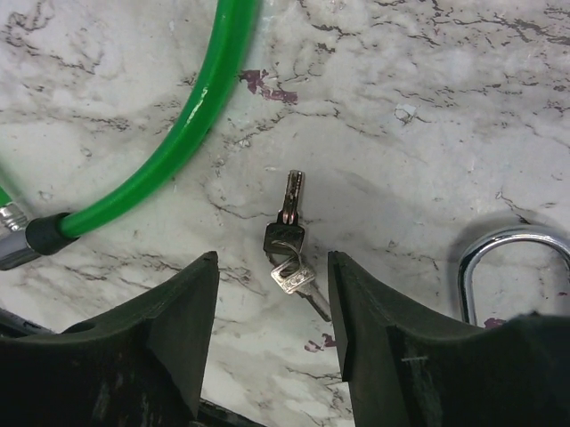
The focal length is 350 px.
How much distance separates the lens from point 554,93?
117 millimetres

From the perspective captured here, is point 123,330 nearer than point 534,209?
Yes

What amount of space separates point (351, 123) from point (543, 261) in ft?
0.317

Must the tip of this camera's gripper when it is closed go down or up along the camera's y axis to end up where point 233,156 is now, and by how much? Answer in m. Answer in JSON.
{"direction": "up", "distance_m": 0.046}

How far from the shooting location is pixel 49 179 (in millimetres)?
190

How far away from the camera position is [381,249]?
157mm

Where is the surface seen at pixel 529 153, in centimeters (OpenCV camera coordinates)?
(8.9, -2.3, 12.7)

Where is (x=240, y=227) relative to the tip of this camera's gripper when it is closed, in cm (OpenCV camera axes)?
(-1.7, -1.4, 2.2)

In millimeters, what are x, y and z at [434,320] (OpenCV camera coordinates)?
(32, 23, 75)

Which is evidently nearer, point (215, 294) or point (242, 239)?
point (215, 294)

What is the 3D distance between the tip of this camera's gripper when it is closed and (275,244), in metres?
0.015

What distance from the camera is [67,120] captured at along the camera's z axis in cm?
17.2

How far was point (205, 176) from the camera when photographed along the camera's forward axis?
165 millimetres

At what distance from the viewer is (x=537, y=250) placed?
0.459ft

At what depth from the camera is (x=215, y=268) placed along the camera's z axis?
0.472 ft

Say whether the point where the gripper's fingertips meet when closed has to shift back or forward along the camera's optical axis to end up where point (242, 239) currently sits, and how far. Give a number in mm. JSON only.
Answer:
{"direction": "forward", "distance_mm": 25}

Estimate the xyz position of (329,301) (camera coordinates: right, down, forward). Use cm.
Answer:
(2.1, 4.1, 17.0)

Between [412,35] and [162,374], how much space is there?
132 millimetres

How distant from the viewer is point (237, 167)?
0.159 m

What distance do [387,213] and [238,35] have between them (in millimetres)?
93

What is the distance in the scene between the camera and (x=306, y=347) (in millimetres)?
193

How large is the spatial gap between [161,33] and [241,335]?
0.159m

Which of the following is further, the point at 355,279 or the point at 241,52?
the point at 241,52

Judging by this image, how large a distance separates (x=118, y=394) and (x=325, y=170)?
110 mm

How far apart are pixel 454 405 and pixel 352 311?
0.059 metres

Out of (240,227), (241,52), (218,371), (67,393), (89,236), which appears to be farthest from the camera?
(218,371)

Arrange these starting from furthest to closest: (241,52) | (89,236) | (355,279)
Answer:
(89,236), (241,52), (355,279)
